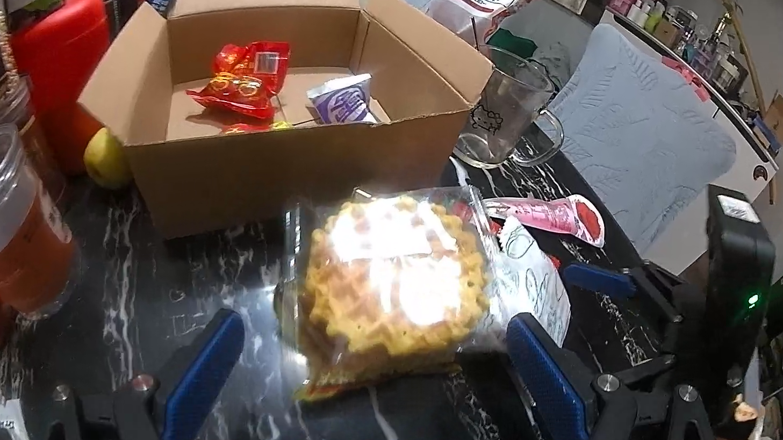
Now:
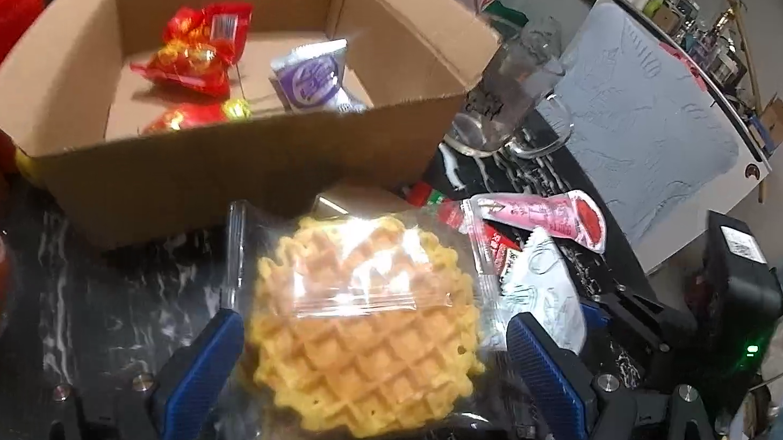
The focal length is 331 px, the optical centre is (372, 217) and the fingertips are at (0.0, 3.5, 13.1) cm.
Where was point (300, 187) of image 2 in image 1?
[338, 186]
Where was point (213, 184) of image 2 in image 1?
[269, 182]
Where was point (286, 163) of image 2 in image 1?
[326, 166]
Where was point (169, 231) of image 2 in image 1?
[229, 223]
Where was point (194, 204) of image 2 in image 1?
[255, 198]
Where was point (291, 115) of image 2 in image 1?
[330, 126]
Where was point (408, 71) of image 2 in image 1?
[421, 94]
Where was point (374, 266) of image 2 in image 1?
[397, 226]
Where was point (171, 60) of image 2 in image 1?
[222, 88]
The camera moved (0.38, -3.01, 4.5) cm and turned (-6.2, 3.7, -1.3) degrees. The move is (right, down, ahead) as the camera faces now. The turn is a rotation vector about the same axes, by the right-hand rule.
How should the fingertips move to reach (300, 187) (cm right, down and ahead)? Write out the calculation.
Match in image 1: (338, 186)
Lens distortion: small
Corrected for the turn = (338, 186) rotated by (6.2, -3.7, 1.3) degrees = (317, 148)
Parallax in y = 148 - 187 = -39 px
Pixels from centre = 148 - 217 = -69 px
Depth = (focal length · move down - pixels from centre · move ahead) / parallax = (331 · (-3.01) - (-69) · 4.5) / (-39) = (-996.31 - (-310.5)) / (-39) = -685.81 / (-39) = 17.6 cm
Right of the camera = (x - centre x) · depth / focal length = (300 - 372) · 17.6 / 331 = -3.8 cm
Down from the camera = (y - centre y) · depth / focal length = (187 - 217) · 17.6 / 331 = -1.6 cm
Offset = (right, down, depth) - fingertips = (-3.8, -1.6, 17.6) - (0.0, 3.5, 13.1) = (-3.8, -5.1, 4.5) cm
Would the fingertips close on that exact spot? no
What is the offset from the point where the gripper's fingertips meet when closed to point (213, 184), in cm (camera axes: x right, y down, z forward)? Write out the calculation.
Match in image 1: (269, 182)
Lens distortion: small
Corrected for the turn = (269, 182) rotated by (6.2, -3.7, 1.3) degrees = (244, 141)
Parallax in y = 141 - 184 = -43 px
Pixels from centre = 141 - 217 = -76 px
Depth = (focal length · move down - pixels from centre · move ahead) / parallax = (331 · (-3.01) - (-76) · 4.5) / (-43) = (-996.31 - (-342)) / (-43) = -654.31 / (-43) = 15.2 cm
Right of the camera ≈ -8.0 cm
Down from the camera ≈ -1.7 cm
Offset = (right, down, depth) - fingertips = (-8.0, -1.7, 15.2) - (0.0, 3.5, 13.1) = (-8.0, -5.2, 2.1) cm
Would the fingertips close on that exact spot? no
